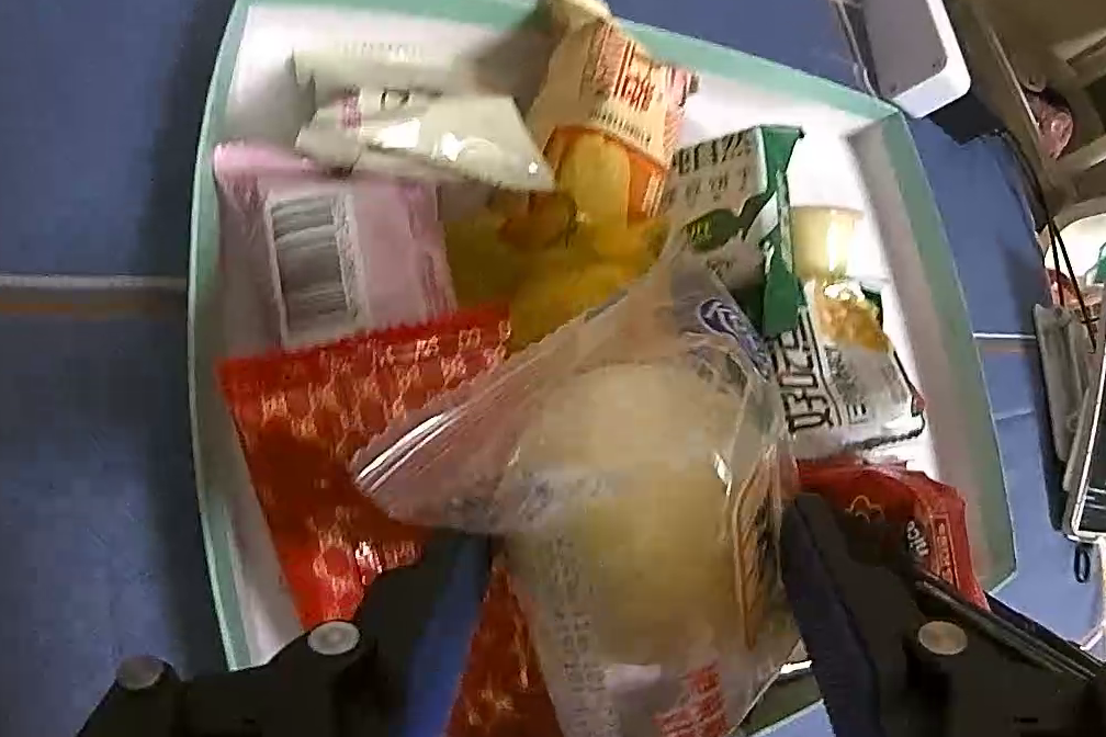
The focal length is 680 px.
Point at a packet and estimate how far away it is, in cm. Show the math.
Pixel: (729, 200)
Opposite edges: (681, 232), (793, 231)
Size in the image = √((793 − 681)² + (232 − 231)²) = 112 px
True size ≈ 3.5 cm
Depth = focal length × true size / size in the image = 680 × 3.5 / 112 = 21.2 cm
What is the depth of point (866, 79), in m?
0.362
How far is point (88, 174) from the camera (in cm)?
13.9
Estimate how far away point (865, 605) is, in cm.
8.2
